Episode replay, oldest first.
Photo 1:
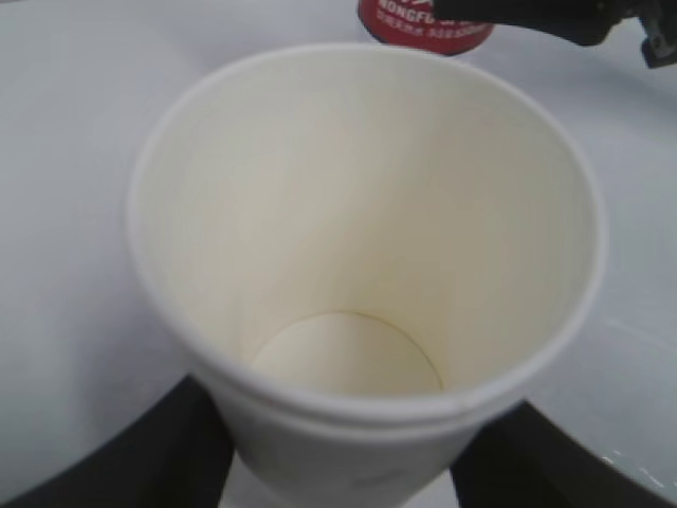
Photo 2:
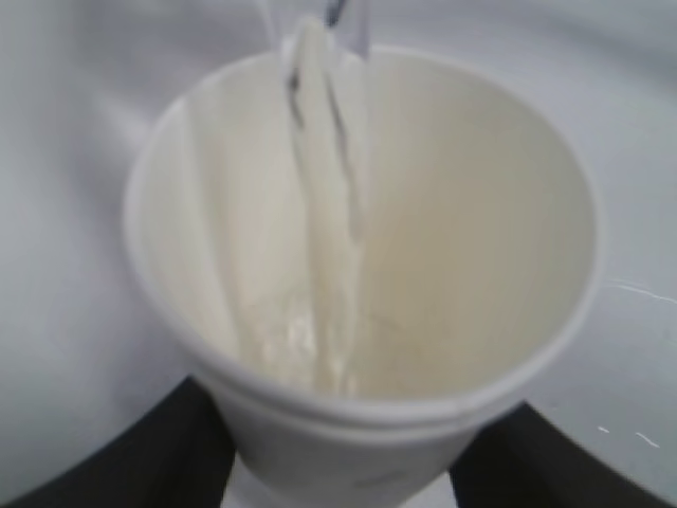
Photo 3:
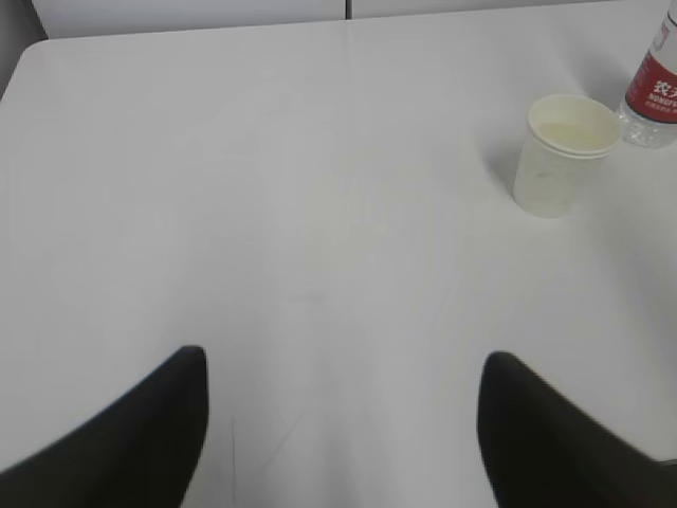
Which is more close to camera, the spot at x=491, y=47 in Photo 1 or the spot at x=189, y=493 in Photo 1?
the spot at x=189, y=493 in Photo 1
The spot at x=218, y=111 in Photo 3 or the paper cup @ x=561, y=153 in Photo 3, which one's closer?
the paper cup @ x=561, y=153 in Photo 3
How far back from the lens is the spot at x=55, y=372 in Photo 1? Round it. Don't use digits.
sixteen centimetres
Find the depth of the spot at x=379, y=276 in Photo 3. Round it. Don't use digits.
forty-two centimetres
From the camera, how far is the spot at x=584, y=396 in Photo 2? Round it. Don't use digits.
eighteen centimetres
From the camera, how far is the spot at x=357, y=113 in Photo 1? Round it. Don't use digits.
ten centimetres
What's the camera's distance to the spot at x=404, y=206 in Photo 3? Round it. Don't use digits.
forty-six centimetres
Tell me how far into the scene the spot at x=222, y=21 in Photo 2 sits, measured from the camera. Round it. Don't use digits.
thirty-one centimetres
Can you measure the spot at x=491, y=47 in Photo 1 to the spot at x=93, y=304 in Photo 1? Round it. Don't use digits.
thirty-two centimetres
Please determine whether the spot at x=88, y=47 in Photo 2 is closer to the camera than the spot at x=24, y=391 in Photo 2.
no
